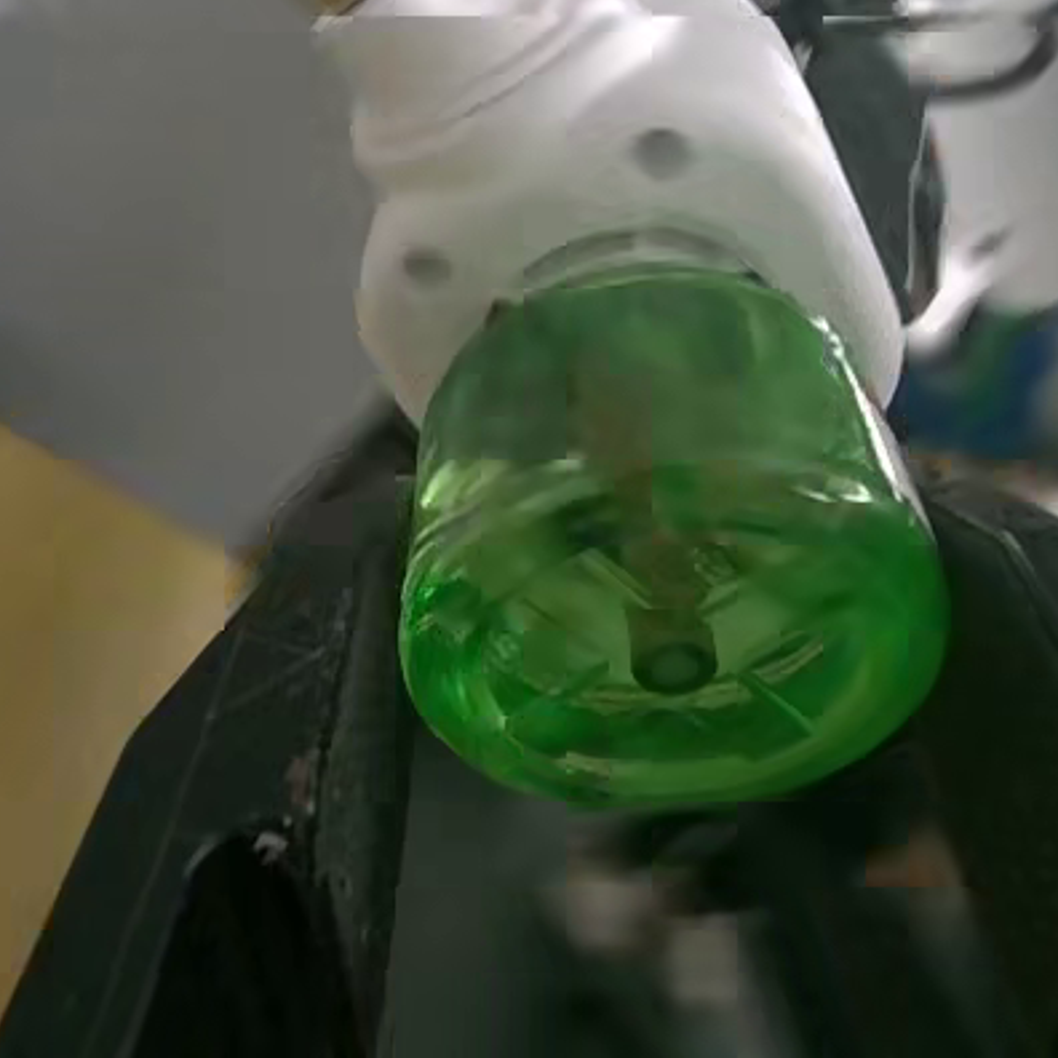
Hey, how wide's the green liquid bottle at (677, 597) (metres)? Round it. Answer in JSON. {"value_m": 0.04}
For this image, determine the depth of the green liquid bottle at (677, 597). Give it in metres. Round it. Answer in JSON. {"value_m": 0.08}
